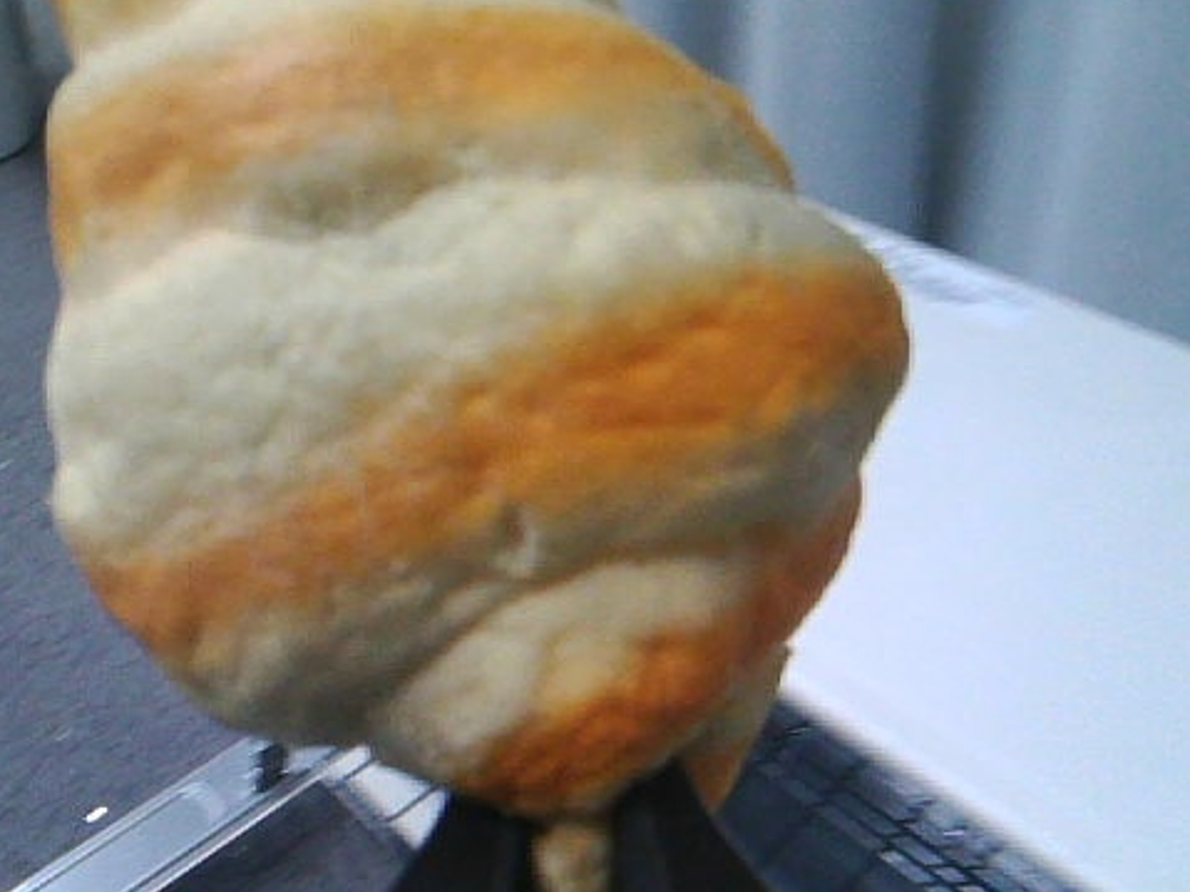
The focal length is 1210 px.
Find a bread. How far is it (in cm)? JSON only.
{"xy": [475, 378], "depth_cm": 8.8}
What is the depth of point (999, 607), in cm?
27.6
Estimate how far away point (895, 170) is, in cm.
55.0
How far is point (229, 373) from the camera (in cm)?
8.7
